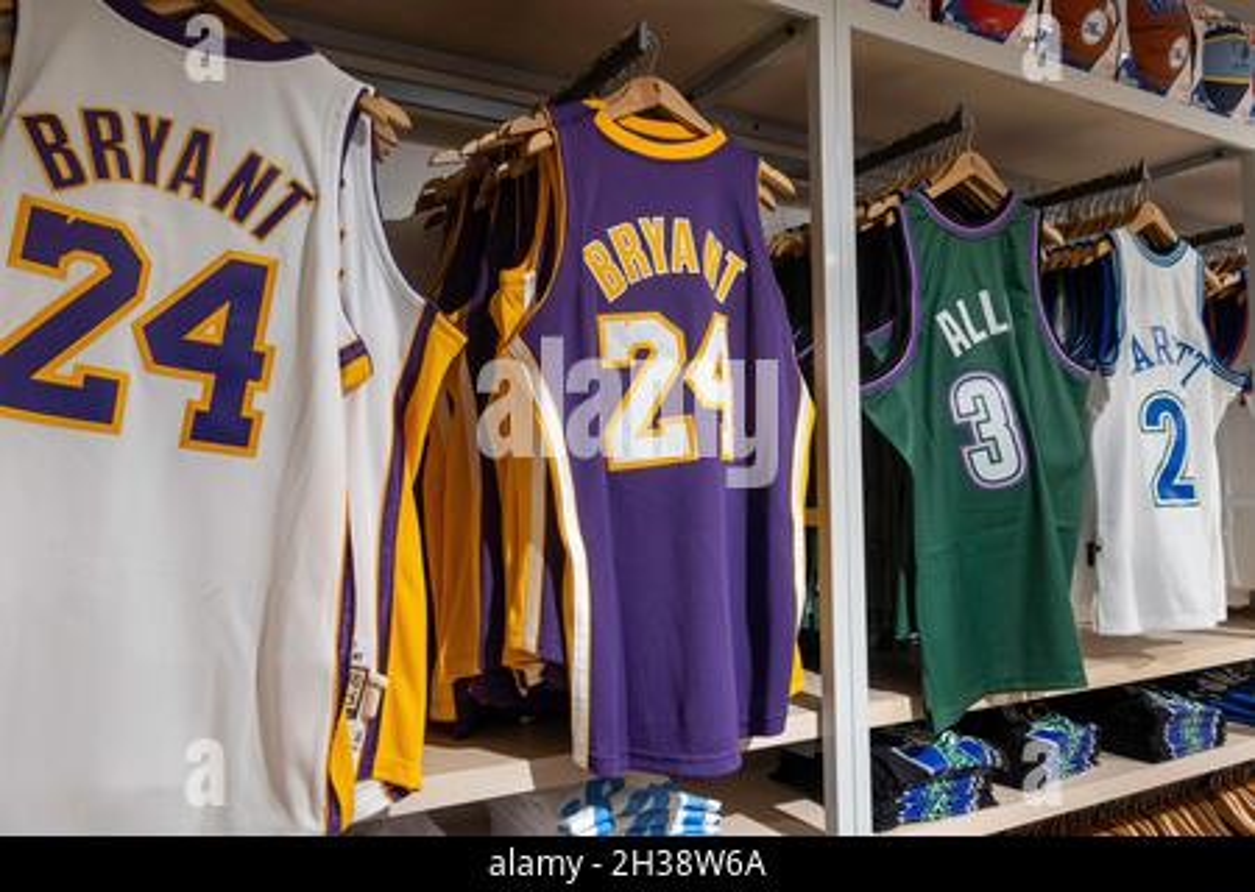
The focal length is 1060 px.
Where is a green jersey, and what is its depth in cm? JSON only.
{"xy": [988, 461], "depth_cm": 158.3}
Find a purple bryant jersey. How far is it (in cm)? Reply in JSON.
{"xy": [670, 447], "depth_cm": 133.0}
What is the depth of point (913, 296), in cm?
153.2
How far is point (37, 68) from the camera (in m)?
1.089
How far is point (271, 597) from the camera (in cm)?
114.2
